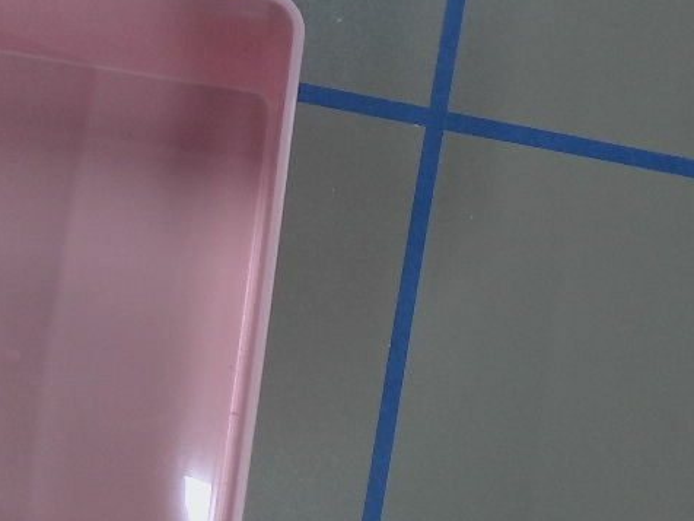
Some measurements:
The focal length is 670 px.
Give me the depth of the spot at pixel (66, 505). 33.5 cm
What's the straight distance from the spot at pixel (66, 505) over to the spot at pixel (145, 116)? 20.1 cm
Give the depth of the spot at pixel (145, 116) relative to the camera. 34.6 cm
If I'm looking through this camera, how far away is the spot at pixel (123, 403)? 34.0 cm
